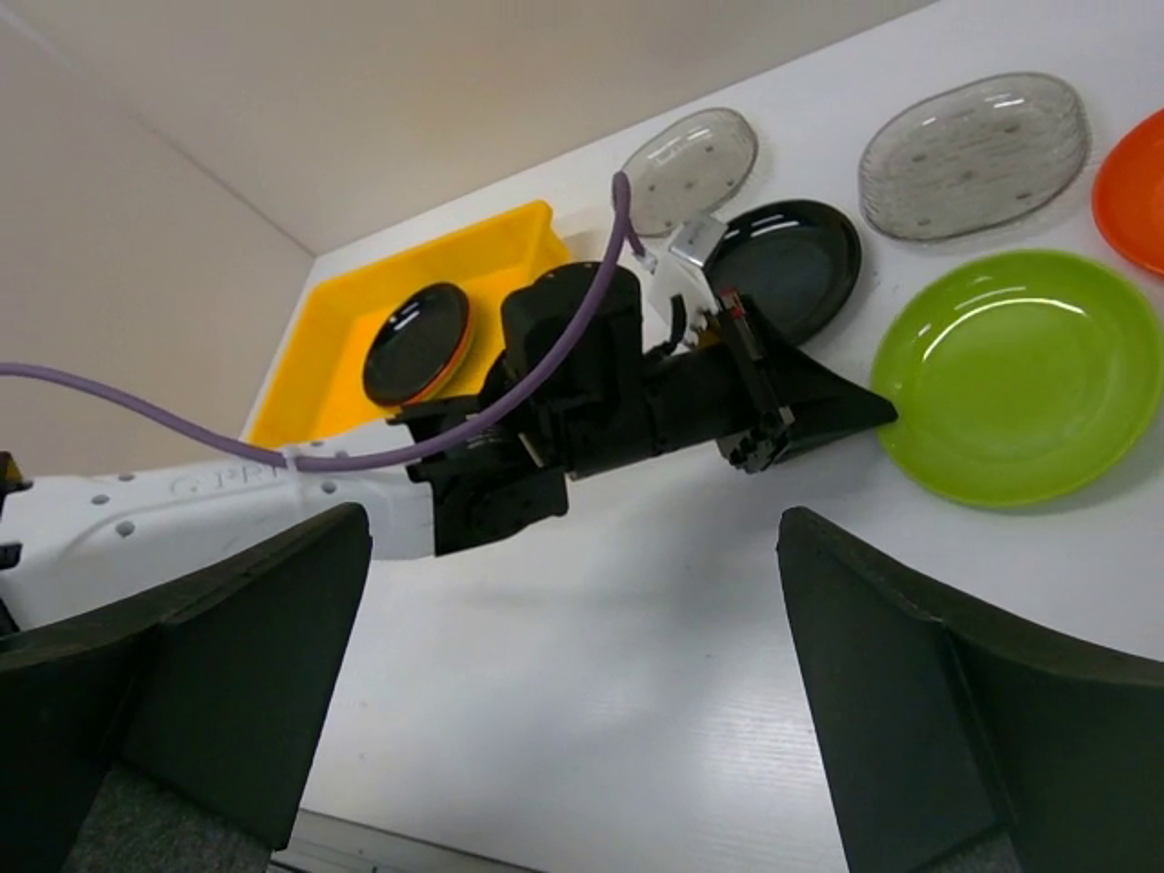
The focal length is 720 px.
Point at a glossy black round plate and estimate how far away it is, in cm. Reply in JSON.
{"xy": [419, 350], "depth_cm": 73.2}
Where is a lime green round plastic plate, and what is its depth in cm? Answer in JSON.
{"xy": [1021, 371], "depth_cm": 42.0}
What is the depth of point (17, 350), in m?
0.741
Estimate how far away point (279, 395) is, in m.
0.807
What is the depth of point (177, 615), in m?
0.086
